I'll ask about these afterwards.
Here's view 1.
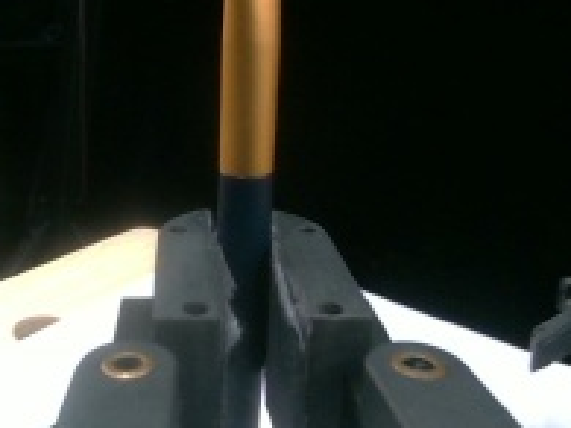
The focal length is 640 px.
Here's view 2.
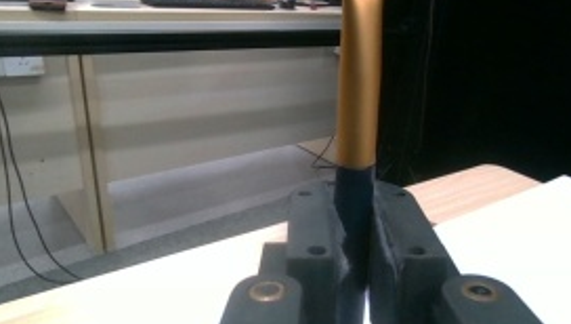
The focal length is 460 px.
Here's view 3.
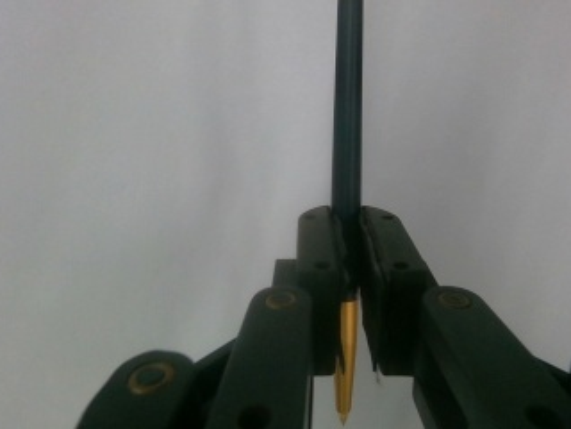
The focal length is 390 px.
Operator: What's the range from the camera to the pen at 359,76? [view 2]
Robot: around 0.3 ft
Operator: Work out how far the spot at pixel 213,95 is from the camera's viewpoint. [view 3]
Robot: around 0.5 ft
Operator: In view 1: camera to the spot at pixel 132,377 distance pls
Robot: around 0.2 ft
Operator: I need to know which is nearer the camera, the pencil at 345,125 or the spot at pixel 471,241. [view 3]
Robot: the pencil at 345,125
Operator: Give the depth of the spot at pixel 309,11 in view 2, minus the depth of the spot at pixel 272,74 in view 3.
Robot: 5.1 ft
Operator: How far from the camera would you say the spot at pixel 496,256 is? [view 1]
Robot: around 4.1 ft
